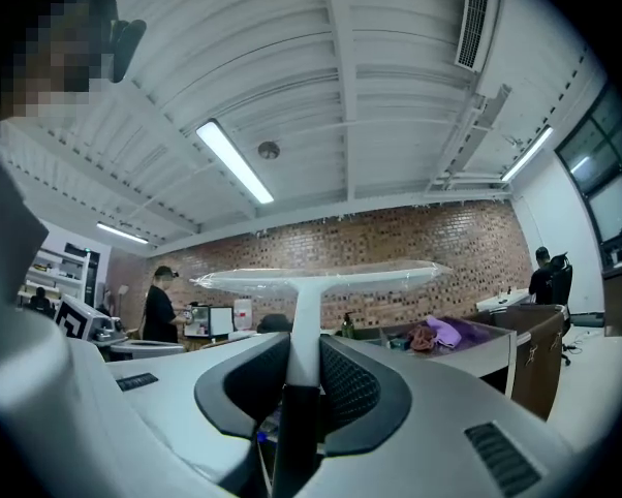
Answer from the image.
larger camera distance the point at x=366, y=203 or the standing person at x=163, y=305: The point at x=366, y=203.
